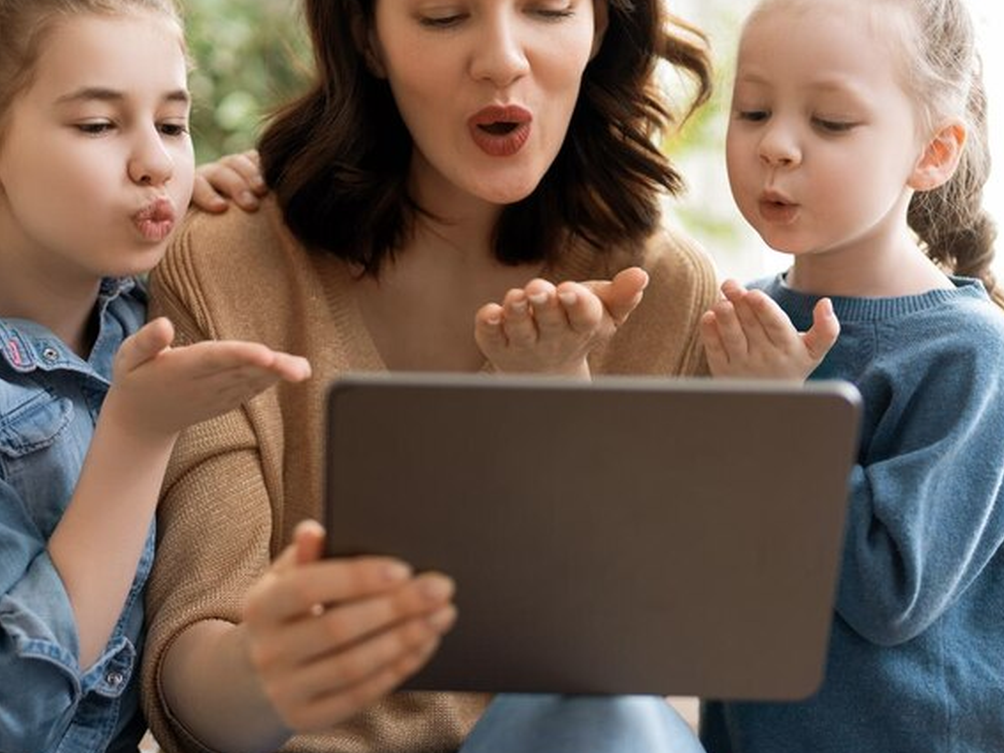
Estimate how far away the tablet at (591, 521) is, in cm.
96.4
